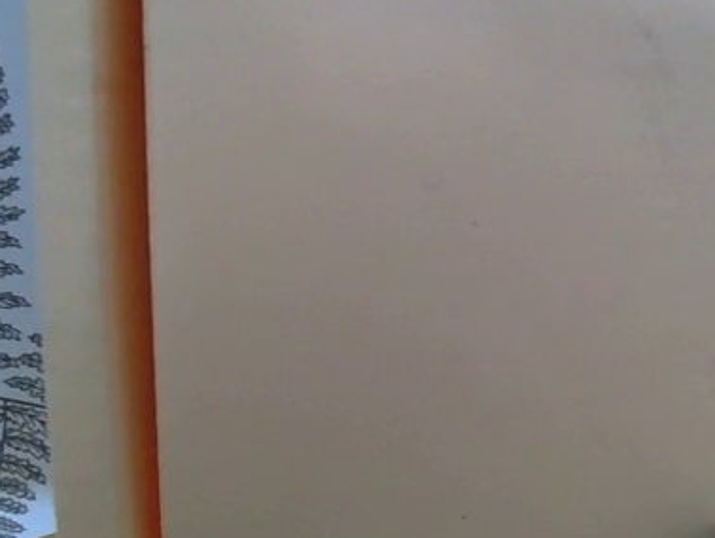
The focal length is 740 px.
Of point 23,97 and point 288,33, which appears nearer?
point 288,33

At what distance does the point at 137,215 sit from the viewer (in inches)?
3.04

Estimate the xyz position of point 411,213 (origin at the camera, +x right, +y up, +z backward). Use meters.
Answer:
(0.006, 0.006, -0.083)

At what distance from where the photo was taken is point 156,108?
0.251ft

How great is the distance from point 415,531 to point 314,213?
0.039 m

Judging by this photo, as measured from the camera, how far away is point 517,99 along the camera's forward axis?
0.083 meters

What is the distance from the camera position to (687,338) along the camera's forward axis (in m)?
0.090

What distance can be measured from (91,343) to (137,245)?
0.036 feet

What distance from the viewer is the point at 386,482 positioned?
8.5 cm

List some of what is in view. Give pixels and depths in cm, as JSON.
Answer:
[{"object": "box", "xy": [517, 256], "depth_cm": 8.5}]

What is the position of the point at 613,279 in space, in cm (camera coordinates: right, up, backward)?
(3.1, -0.1, -8.8)

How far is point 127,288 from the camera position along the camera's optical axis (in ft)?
0.249

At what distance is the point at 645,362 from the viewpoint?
8.9 cm

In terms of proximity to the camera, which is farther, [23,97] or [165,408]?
[23,97]

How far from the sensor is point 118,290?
0.075 m

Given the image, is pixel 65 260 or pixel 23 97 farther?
pixel 23 97

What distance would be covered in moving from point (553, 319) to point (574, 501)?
0.077 ft

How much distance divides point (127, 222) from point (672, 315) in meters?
0.065
